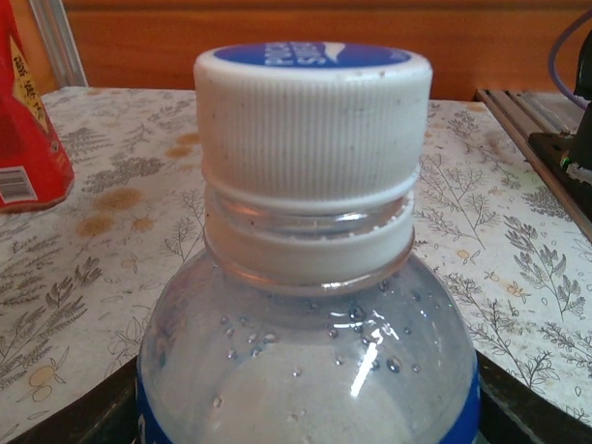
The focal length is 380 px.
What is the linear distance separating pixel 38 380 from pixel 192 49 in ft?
1.954

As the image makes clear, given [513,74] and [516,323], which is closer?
[516,323]

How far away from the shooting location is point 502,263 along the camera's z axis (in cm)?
25.7

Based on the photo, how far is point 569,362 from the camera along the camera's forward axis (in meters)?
0.193

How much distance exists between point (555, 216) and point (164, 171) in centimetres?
35.9

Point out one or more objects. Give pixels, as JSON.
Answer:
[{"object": "blue-topped cap", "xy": [311, 122]}]

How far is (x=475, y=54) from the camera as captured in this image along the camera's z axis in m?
0.580

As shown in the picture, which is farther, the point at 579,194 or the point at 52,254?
the point at 579,194

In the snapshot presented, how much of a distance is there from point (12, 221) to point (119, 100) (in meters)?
0.344

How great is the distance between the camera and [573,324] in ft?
0.698

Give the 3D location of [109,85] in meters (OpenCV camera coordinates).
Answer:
(-0.354, -0.259, 0.714)

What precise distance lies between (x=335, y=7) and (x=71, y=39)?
1.567 ft

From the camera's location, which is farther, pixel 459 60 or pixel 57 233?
pixel 459 60

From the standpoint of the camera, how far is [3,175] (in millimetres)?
301

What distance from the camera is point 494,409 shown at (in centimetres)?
6.2

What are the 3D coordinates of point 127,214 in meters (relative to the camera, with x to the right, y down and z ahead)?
(-0.142, -0.007, 0.319)

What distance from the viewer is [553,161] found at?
36.8 centimetres

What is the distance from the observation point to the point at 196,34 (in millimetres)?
634
